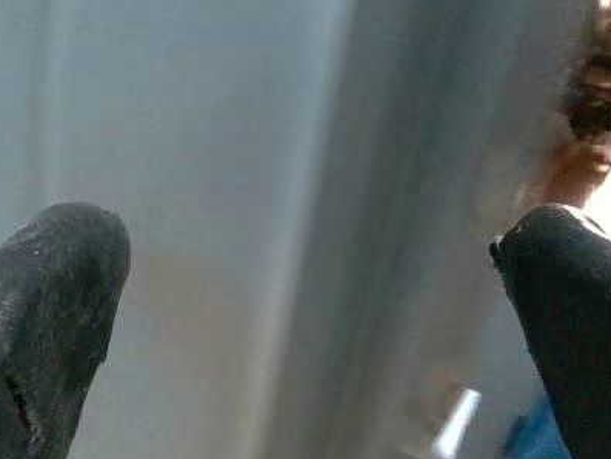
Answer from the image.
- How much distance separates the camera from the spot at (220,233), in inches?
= 4.6
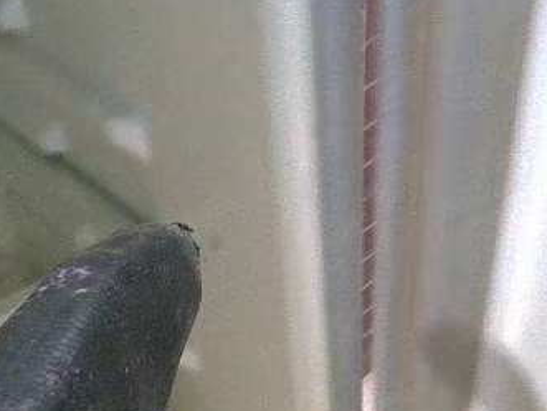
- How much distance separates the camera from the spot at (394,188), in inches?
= 6.9
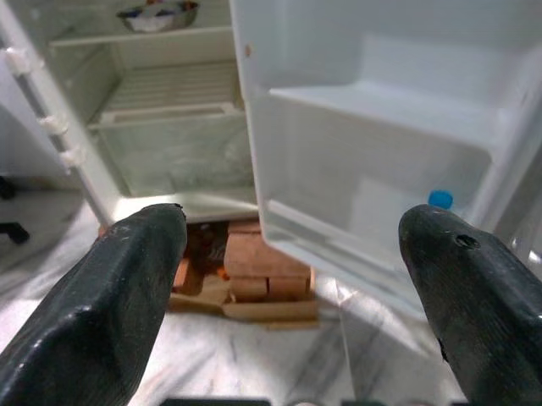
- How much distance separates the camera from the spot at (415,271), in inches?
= 3.7
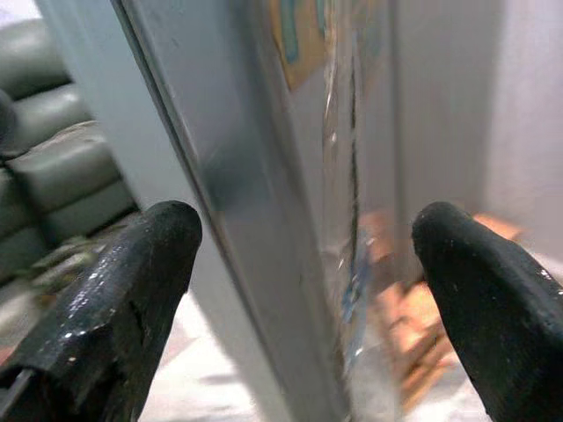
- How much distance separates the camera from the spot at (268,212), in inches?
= 4.1
